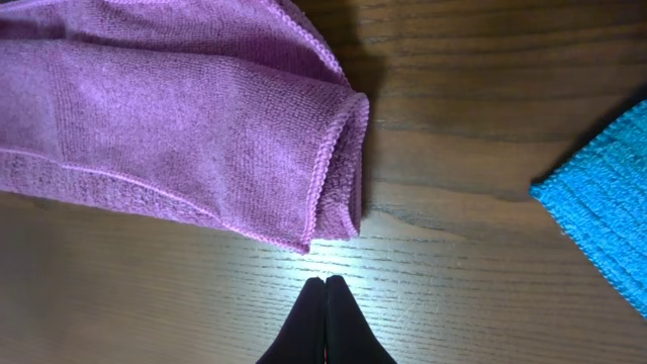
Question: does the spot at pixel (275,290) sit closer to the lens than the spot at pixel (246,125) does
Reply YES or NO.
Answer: NO

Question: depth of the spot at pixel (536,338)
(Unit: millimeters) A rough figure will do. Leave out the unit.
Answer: 153

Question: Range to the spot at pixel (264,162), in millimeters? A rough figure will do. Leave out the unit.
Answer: 135

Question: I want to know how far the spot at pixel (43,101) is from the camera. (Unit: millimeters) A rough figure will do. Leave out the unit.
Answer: 180

